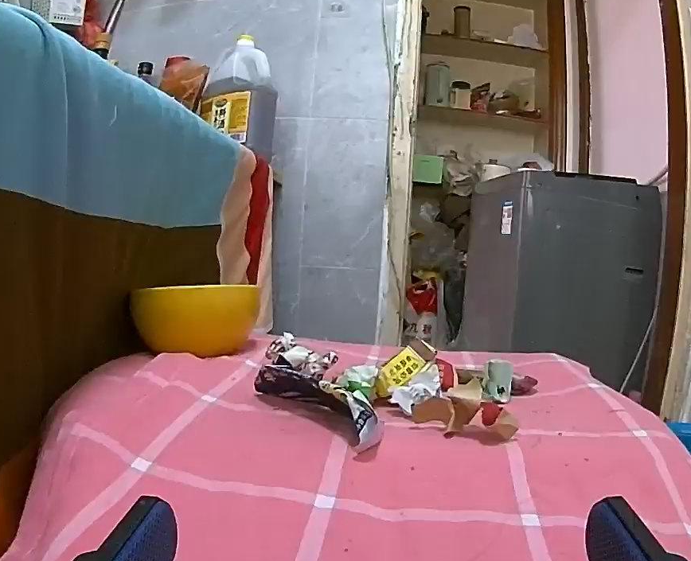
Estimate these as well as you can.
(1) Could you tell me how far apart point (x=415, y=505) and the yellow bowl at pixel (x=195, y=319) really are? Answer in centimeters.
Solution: Roughly 28.3 cm.
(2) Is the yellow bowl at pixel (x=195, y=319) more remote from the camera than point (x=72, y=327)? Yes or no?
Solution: yes
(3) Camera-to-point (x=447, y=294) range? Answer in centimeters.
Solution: 192.9 cm, roughly.
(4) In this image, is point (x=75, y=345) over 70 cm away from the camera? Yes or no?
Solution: no
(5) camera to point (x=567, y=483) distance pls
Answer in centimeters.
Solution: Roughly 24.0 cm.
